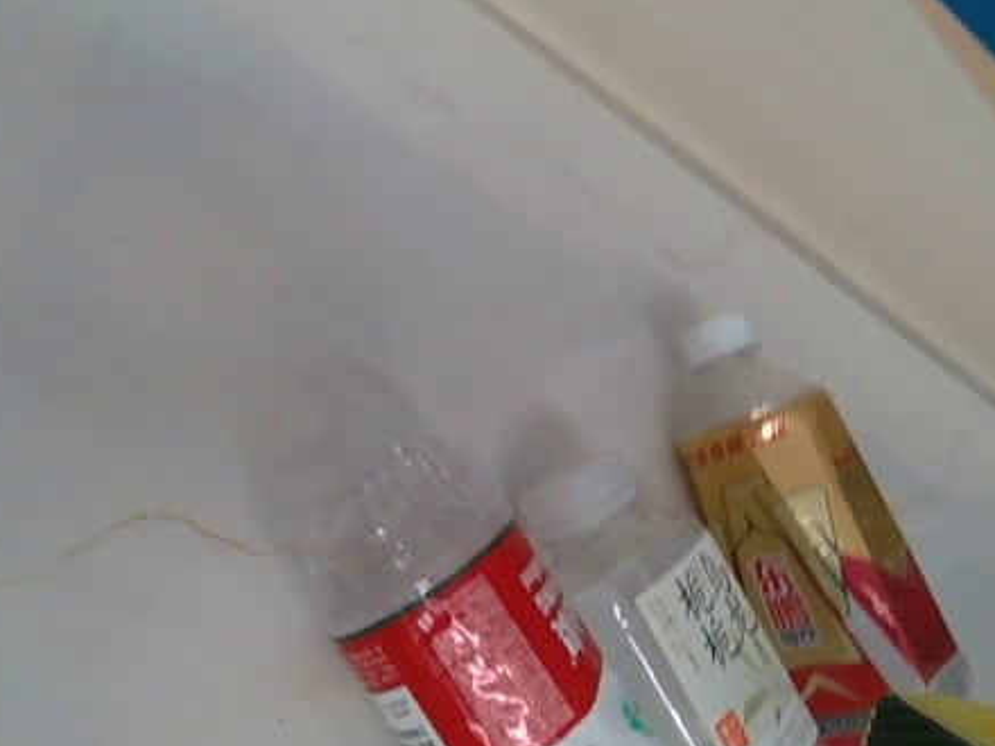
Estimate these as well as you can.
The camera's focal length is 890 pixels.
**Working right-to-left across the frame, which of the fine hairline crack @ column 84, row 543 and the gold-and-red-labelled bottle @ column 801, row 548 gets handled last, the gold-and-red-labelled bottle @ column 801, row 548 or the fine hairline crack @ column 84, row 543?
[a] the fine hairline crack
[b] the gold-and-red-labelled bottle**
[a] the fine hairline crack

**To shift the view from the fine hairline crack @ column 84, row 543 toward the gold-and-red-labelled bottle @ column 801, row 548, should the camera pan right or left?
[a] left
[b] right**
[b] right

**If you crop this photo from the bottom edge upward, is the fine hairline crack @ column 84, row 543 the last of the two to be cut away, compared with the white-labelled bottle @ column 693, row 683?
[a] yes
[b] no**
[a] yes

